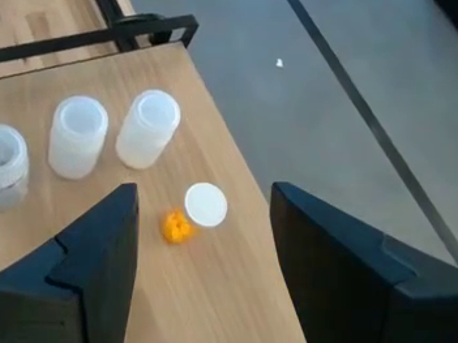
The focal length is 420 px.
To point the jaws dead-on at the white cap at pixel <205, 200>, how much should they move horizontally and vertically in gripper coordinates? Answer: 0.9 cm right, 7.0 cm down.
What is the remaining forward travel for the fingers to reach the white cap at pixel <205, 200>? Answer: 11.7 cm forward.
